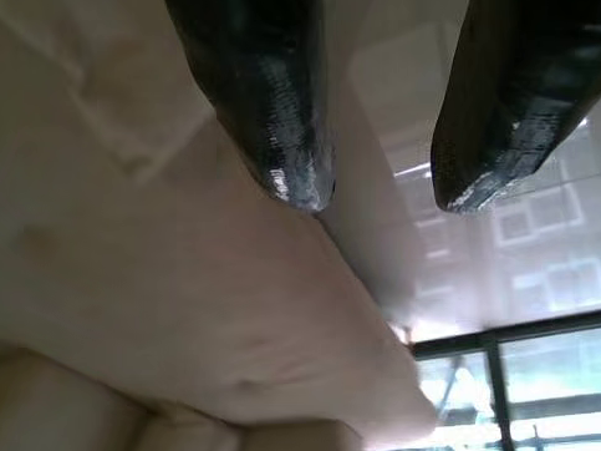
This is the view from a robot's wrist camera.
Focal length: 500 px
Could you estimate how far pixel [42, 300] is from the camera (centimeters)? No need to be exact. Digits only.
85
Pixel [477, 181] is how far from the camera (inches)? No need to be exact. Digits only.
3
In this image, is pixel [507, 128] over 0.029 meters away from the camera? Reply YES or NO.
YES
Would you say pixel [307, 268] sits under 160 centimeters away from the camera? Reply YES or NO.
YES
